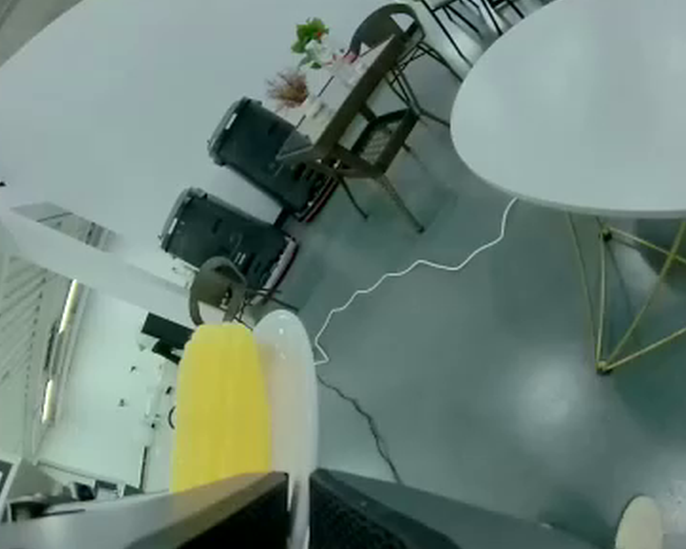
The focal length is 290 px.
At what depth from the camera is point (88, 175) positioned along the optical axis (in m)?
2.165

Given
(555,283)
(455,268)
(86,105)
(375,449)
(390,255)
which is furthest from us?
(86,105)

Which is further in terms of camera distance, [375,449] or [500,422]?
[375,449]

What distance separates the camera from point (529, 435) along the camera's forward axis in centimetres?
64.4

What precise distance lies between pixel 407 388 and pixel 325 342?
62.6 cm

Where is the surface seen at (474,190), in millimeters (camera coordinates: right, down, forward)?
(591, -390, 1288)

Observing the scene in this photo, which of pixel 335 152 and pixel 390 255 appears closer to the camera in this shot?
pixel 335 152

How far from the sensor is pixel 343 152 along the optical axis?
1166 mm

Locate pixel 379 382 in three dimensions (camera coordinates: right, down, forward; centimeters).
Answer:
(15.7, 44.0, 112.8)

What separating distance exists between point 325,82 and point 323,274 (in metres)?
1.178

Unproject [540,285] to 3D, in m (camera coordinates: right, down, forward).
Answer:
(0.633, 0.013, 0.854)

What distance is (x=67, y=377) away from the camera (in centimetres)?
424.7

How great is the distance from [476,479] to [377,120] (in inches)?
67.80

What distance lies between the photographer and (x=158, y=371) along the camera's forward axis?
5.130 metres

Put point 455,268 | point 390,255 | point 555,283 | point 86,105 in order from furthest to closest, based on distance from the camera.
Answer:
point 86,105 → point 390,255 → point 455,268 → point 555,283

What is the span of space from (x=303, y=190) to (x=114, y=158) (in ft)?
6.002

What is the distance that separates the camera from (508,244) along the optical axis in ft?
3.349

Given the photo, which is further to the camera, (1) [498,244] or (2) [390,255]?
(2) [390,255]

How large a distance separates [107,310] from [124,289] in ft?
12.479

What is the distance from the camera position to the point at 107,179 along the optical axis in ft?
7.390

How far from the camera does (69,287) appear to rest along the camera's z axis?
3.532 meters

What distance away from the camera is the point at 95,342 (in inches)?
175.81

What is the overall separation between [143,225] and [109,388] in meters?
4.803
